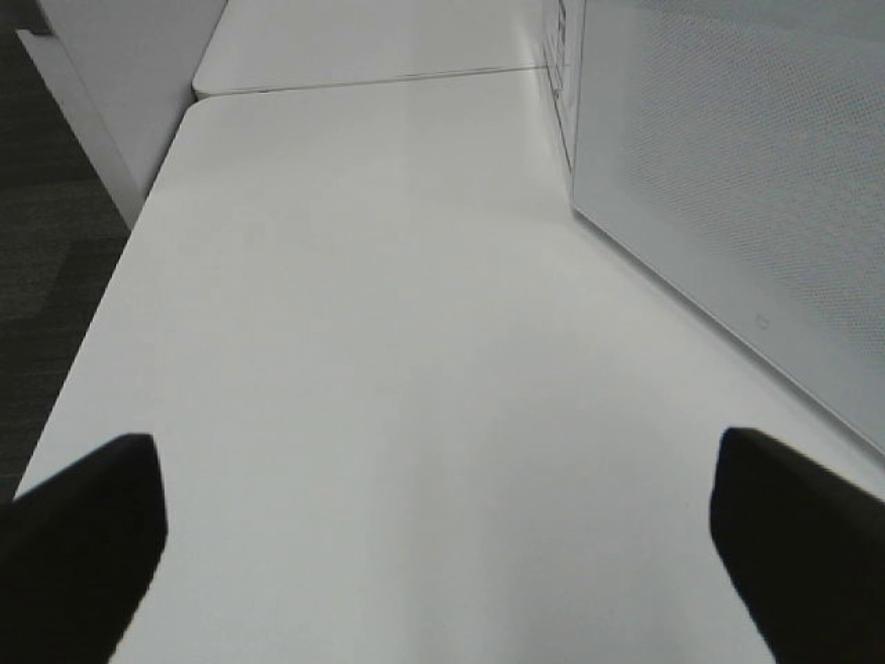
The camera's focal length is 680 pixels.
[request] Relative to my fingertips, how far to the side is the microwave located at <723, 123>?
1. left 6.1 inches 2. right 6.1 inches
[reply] 2
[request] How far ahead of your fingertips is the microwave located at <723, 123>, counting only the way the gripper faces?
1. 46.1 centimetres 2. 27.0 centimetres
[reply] 2
